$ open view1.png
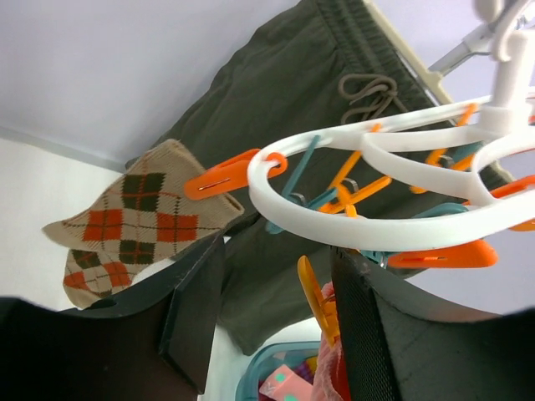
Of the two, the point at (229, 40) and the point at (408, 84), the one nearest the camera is the point at (408, 84).
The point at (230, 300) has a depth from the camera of 22in.
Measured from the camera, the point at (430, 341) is 2in away.
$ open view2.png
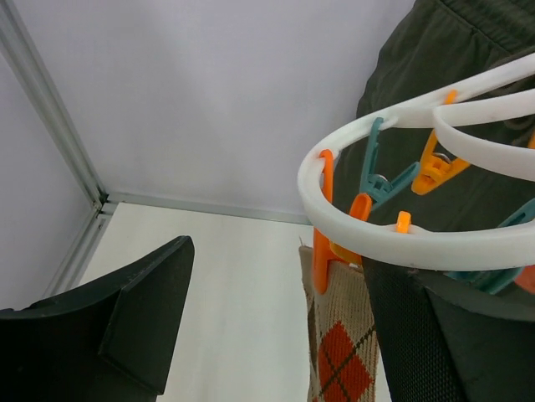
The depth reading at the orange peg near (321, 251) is 6in.
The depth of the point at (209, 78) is 19in.
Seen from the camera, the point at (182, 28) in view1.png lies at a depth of 18in.
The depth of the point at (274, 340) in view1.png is 25in.
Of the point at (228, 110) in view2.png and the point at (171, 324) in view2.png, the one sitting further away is the point at (228, 110) in view2.png.
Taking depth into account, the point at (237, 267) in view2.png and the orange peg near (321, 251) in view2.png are 18in apart.
